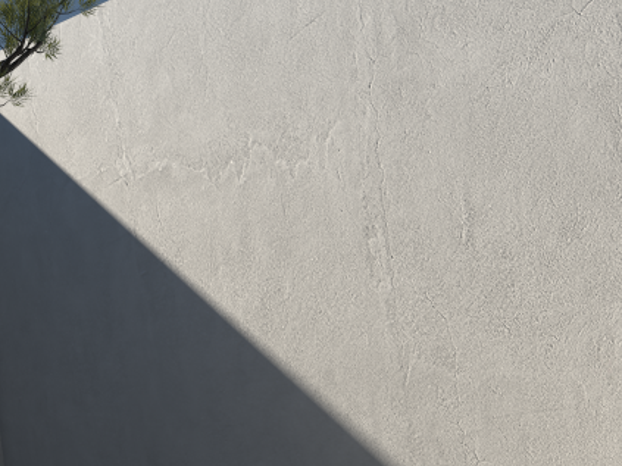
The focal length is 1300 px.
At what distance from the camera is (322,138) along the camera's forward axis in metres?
5.27

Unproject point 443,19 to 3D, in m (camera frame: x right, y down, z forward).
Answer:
(0.47, -0.75, 4.88)

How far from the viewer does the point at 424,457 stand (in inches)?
194

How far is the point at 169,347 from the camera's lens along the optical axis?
5900 mm

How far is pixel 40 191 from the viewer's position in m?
6.53

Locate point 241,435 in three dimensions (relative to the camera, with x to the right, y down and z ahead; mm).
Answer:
(-296, 875, 5596)

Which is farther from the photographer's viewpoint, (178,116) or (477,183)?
(178,116)

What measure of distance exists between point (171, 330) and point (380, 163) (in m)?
1.39

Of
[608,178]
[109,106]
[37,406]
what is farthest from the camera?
[37,406]

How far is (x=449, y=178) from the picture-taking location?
4.86m

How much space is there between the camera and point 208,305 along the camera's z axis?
225 inches

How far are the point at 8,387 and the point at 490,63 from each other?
10.9ft

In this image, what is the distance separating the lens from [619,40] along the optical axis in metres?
4.41

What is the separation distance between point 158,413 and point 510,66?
7.69 ft

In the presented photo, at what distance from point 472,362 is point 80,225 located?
7.70ft

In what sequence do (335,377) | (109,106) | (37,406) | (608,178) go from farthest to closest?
1. (37,406)
2. (109,106)
3. (335,377)
4. (608,178)

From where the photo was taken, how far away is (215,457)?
5711 mm

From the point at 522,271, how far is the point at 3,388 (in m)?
3.28

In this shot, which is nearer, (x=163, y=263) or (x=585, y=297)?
(x=585, y=297)

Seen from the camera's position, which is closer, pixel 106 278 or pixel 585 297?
pixel 585 297

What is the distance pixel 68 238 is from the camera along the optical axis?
251 inches

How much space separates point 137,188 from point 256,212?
772mm

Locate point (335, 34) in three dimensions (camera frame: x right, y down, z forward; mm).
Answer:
(89, -755, 5215)
